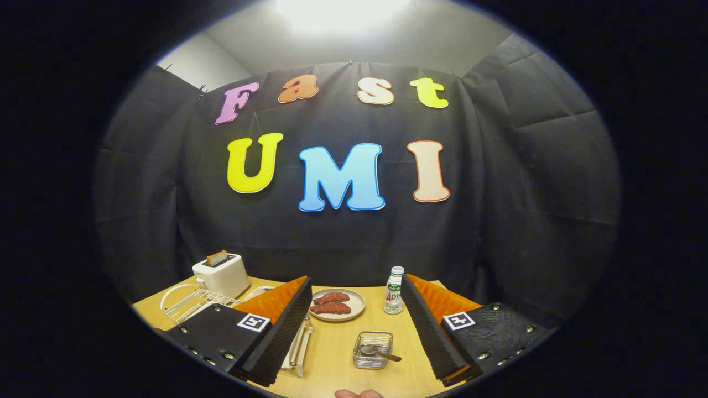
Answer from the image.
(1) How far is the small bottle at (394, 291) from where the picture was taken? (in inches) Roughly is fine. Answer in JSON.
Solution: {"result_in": 18}
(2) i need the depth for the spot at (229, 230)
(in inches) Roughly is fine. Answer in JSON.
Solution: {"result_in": 27}
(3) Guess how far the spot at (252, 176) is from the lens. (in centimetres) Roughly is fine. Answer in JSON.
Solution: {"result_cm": 70}
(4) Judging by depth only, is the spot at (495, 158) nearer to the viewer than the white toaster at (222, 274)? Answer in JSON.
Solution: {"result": false}
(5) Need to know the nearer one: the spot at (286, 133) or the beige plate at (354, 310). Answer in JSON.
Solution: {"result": "beige plate at (354, 310)"}
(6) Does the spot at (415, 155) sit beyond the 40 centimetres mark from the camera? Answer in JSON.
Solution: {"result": true}
